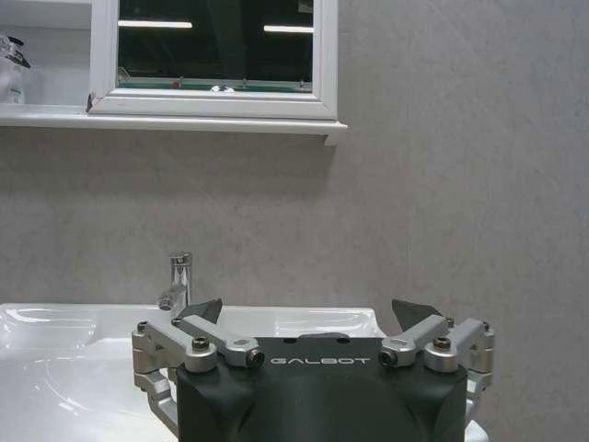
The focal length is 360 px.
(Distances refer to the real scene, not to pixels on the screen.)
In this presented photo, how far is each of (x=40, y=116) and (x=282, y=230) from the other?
51.4cm

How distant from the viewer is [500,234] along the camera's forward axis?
31.47 inches

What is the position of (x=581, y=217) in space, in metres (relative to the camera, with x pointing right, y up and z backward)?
(0.664, 0.014, -0.804)

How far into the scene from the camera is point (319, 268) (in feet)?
2.589

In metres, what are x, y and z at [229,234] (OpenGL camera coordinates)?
(-0.130, -0.023, -0.784)

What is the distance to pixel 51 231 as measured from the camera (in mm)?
773

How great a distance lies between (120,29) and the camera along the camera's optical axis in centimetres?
69.1

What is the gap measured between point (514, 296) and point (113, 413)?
849mm

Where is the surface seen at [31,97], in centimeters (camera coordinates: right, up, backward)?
(-56.2, 27.7, -77.5)

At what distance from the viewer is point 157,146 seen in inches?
30.83

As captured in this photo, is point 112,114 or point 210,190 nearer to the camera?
point 112,114

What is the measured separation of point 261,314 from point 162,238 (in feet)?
0.889

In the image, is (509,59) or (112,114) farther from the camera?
(509,59)

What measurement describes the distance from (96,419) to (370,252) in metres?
0.604

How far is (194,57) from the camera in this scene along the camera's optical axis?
713mm

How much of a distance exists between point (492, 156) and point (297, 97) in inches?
18.43

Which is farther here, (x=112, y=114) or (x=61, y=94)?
(x=61, y=94)

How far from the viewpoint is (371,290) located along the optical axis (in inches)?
31.16

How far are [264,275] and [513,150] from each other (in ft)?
2.061

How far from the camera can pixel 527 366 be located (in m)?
0.795

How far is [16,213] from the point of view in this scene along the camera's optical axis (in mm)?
772
